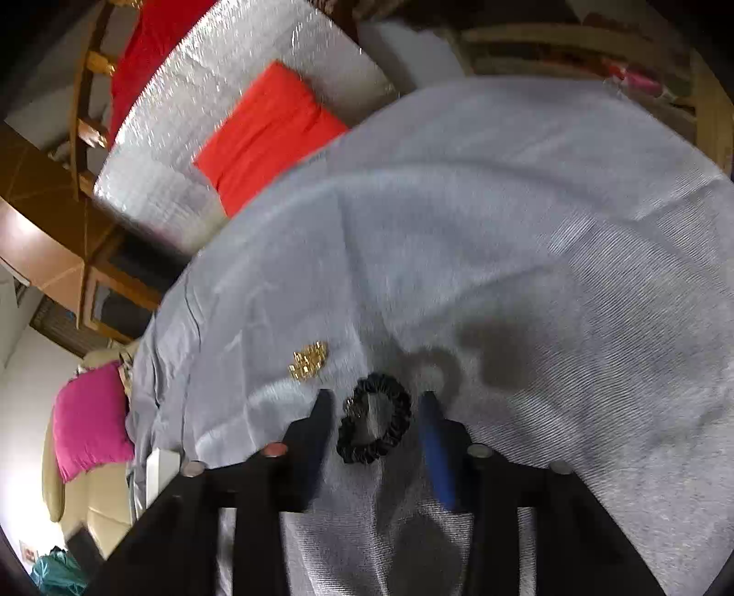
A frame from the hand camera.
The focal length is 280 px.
farther from camera: the surface at column 298, row 202 than the surface at column 422, row 155?
[A] Yes
[B] No
=> A
Say which is nearer to the lens: the surface at column 567, row 134 or the surface at column 561, row 261.
[A] the surface at column 567, row 134
[B] the surface at column 561, row 261
=> B
Need to know the nearer one: the surface at column 446, row 91 or the surface at column 412, row 276.
[A] the surface at column 446, row 91
[B] the surface at column 412, row 276
=> B
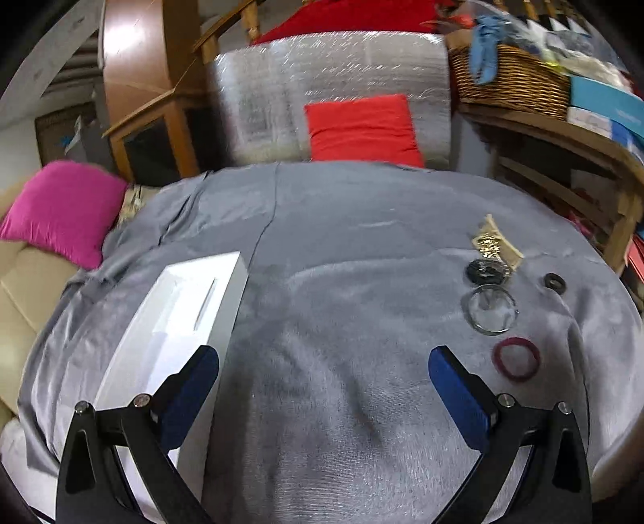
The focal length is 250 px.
farther from camera: the surface at column 151, row 129 than the surface at column 440, row 460?
[A] Yes
[B] No
=> A
Say which is nearer to the lens: the surface at column 181, row 317 or the surface at column 195, row 212.
[A] the surface at column 195, row 212
[B] the surface at column 181, row 317
=> B
Need to know the nearer one: the surface at column 395, row 217 or the surface at column 275, row 369.
[A] the surface at column 275, row 369
[B] the surface at column 395, row 217
=> A
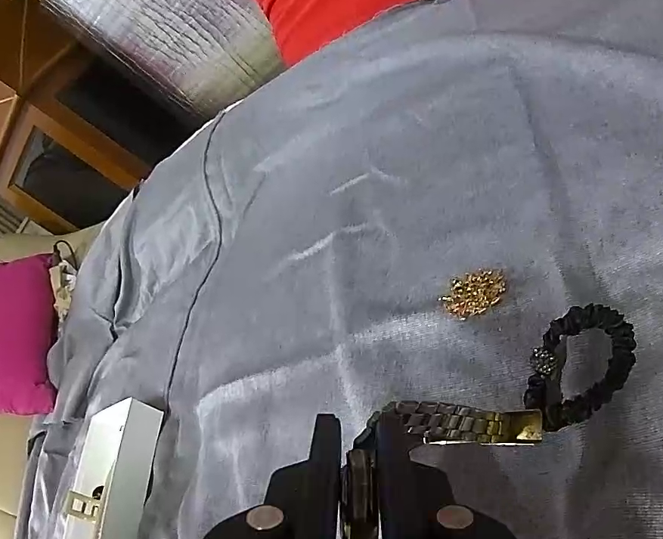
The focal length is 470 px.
farther from camera: the surface at column 620, row 66 than the surface at column 590, row 333?
[A] Yes
[B] No
=> A
Say which is nearer to the lens: the surface at column 261, row 166 or the surface at column 147, row 410.
[A] the surface at column 261, row 166
[B] the surface at column 147, row 410
=> B
Need to know the nearer one: the surface at column 481, row 17 or the surface at column 614, row 37.
[A] the surface at column 481, row 17
[B] the surface at column 614, row 37
=> B
